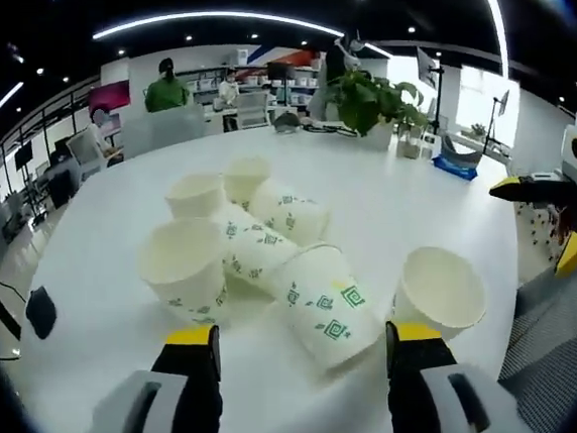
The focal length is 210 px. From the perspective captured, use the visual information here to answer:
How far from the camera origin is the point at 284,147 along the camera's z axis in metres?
0.691

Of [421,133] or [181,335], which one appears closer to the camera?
[181,335]

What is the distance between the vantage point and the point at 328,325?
4.74 inches

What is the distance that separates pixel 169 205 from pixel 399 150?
2.526 feet

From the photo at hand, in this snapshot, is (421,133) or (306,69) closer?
(421,133)

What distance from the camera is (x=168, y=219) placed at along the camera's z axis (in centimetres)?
32.4

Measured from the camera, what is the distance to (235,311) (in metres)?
0.187

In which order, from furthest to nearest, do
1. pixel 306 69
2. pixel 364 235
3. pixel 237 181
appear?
pixel 306 69 > pixel 364 235 > pixel 237 181

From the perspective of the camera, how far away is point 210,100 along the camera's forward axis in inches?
173.93

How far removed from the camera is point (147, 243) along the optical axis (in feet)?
0.470

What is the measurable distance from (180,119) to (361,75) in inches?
33.38

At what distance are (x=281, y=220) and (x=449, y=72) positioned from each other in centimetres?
639.0

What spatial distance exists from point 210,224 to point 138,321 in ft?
0.456

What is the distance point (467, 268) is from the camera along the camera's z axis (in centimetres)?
11.2

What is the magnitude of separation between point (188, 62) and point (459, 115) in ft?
22.022

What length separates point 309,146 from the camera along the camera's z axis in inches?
28.08

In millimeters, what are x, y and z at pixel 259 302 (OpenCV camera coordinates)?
(-29, 84, 197)

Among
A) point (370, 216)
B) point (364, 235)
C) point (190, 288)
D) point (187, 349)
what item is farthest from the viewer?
point (370, 216)

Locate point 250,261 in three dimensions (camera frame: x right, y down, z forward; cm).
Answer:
(-3.3, 3.9, 18.1)

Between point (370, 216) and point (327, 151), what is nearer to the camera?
point (370, 216)

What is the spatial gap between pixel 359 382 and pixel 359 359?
0.82 inches

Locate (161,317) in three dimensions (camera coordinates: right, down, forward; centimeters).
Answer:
(-13.1, 10.0, 17.2)

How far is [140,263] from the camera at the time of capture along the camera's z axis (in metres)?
0.123
